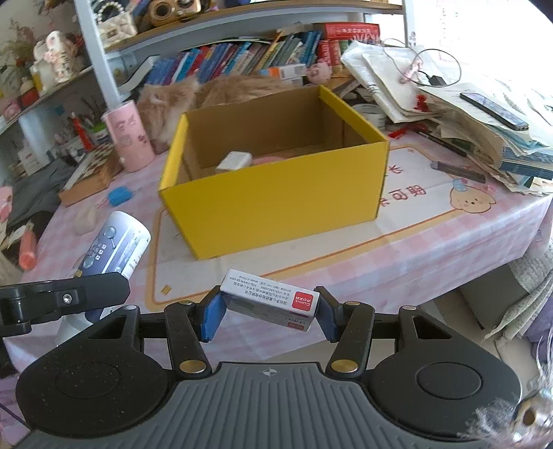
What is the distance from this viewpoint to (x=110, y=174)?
54.5 cm

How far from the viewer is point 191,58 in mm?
613

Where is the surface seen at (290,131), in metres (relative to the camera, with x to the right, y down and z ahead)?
(0.039, -0.171, 0.425)

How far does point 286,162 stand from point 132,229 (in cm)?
14.6

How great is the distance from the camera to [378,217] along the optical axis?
0.32 metres

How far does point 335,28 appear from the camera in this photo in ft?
2.06

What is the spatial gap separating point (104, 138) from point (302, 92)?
66.7 centimetres

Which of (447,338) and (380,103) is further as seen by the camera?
(380,103)

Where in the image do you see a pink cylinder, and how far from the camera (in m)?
(130, 138), 0.497 m

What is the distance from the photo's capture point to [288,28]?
0.64m

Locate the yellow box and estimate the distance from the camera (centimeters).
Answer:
(277, 193), 25.5 centimeters

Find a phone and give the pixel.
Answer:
[494,111]

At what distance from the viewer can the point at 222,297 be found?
124mm

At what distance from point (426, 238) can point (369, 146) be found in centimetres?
14.3

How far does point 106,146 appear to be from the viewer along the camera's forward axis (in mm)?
629

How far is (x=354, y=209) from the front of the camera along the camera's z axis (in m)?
0.29

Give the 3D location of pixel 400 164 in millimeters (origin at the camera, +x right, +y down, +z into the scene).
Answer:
(230, -113, 398)

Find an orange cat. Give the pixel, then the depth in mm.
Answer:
[214,93], 515 mm

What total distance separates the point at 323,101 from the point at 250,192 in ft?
0.80

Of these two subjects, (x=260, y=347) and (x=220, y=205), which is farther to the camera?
(x=260, y=347)
